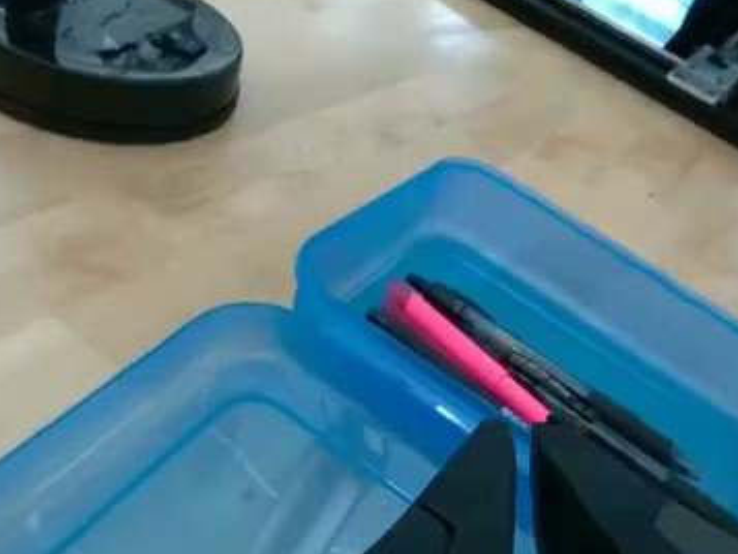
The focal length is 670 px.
Operator: What depth would a depth sensor at the camera report for the point at (728, 364)? Answer in a sentence.
Robot: Along the camera's viewing axis, the point at (728, 364) is 29.2 cm out.
Operator: Looking at this photo, what's the depth of the point at (54, 154)? Answer in a sentence.
Robot: Measured from the camera, the point at (54, 154) is 31.8 cm away.
Operator: Can you tell if the point at (660, 162) is closer to the camera than the point at (36, 3)? Answer yes or no.
Robot: no
